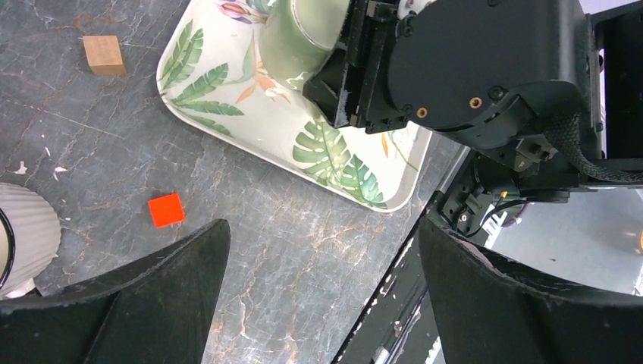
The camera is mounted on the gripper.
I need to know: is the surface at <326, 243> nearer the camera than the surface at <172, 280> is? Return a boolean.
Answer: false
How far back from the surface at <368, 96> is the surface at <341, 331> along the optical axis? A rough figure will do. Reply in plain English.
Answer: The surface at <341, 331> sits 14 centimeters further back.
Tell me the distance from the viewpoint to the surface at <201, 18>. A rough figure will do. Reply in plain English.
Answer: It's 32 centimeters away.
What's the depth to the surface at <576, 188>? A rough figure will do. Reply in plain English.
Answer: 34 centimeters or so.
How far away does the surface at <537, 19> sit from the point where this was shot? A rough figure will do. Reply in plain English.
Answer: It's roughly 11 centimeters from the lens.
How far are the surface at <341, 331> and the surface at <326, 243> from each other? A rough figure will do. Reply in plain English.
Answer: Looks like 10 centimeters.
